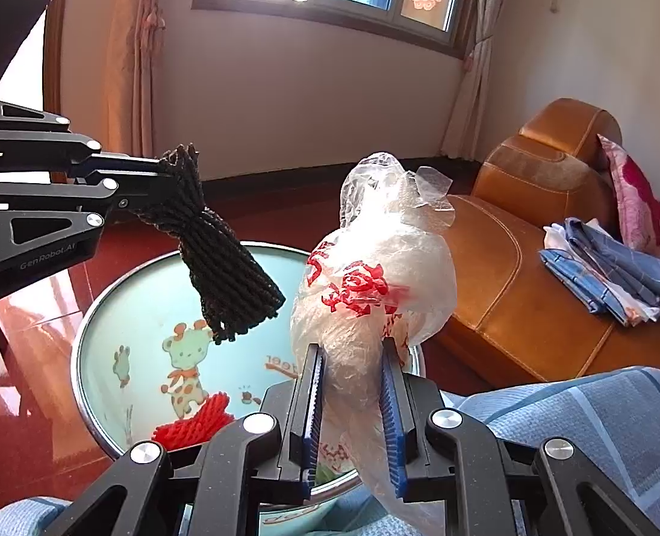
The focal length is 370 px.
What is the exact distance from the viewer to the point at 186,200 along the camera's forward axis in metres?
0.20

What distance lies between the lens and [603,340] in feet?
2.06

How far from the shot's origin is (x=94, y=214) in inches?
5.03

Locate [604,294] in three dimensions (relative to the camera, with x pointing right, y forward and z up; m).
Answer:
(0.619, 0.672, -0.065)

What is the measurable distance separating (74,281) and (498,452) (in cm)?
131.2

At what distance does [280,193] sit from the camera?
1.83m

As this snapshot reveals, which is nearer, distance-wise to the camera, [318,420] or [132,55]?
[318,420]

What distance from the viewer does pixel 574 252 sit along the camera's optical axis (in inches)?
30.43

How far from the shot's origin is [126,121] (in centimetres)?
106.5

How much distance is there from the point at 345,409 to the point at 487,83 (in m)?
2.71

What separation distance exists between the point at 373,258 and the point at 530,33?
2832 millimetres

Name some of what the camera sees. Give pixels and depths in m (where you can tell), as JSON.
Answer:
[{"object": "red foam net", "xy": [191, 421]}, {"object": "blue checked cloth", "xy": [580, 423], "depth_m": 0.176}]

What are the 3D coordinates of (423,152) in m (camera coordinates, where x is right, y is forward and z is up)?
(0.640, 2.430, 0.801)

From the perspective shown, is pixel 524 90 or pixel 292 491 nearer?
pixel 292 491

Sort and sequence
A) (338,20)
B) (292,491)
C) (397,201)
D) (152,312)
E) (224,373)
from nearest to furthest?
(292,491) < (397,201) < (152,312) < (224,373) < (338,20)

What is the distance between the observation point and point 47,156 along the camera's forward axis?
0.446 ft

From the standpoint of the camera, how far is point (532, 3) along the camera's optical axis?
6.051 feet

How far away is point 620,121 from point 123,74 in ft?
8.78
